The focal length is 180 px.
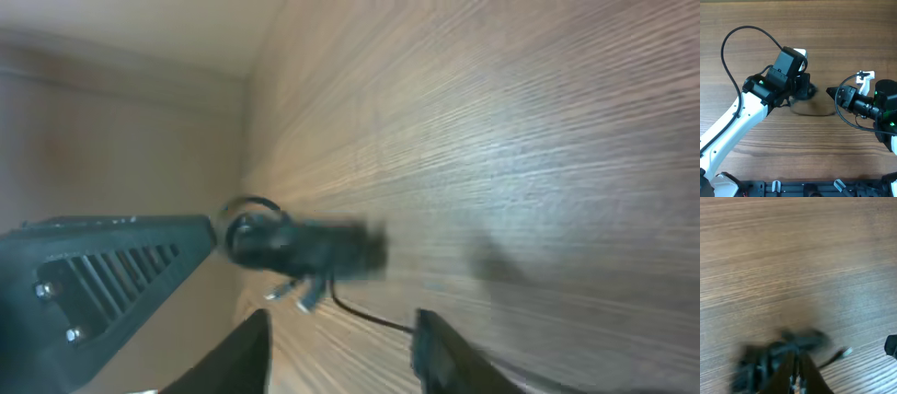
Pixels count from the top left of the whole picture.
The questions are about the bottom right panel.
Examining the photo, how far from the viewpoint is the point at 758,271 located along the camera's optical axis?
0.257m

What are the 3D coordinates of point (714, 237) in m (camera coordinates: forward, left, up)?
(0.246, 0.117, 0.081)

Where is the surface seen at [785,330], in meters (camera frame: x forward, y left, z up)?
(0.259, 0.020, -0.051)

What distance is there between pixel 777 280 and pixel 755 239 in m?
0.069

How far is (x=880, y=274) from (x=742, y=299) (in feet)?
0.780

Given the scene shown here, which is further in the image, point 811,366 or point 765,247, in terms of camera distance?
point 765,247

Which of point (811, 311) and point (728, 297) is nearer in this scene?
point (728, 297)

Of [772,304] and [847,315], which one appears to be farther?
[847,315]

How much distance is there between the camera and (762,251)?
0.858ft

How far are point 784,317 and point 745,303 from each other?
0.059 meters

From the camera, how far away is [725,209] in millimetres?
254

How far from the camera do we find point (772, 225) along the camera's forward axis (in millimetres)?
270

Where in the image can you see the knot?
[782, 355]

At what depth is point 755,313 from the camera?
0.250m

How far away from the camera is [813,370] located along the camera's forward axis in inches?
2.71

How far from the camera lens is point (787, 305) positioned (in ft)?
0.864

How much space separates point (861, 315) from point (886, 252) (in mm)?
127

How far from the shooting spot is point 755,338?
24.7 cm
